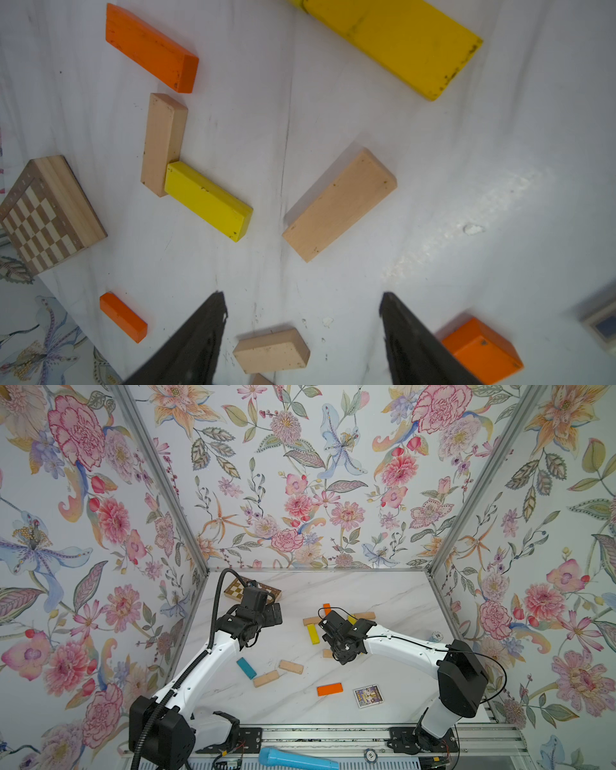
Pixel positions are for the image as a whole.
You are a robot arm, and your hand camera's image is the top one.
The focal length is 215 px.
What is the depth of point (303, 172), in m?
0.168
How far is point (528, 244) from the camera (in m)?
0.125
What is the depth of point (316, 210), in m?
0.157
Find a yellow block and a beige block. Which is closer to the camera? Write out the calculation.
Yellow block: at (207, 199), depth ≈ 19.4 cm
Beige block: at (340, 204), depth ≈ 14.9 cm
Depths: 14.9 < 19.4
Answer: beige block
